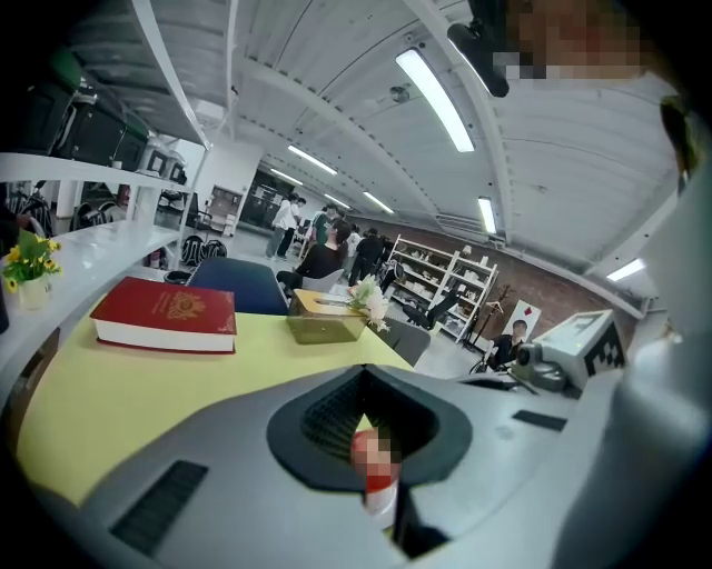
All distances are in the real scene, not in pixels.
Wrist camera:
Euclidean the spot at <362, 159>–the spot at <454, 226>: 2.7 m
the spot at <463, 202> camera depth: 3.0 m
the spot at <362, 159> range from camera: 3.1 m
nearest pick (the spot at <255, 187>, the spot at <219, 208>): the spot at <219, 208>
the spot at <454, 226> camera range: 3.8 m
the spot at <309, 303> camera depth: 0.4 m
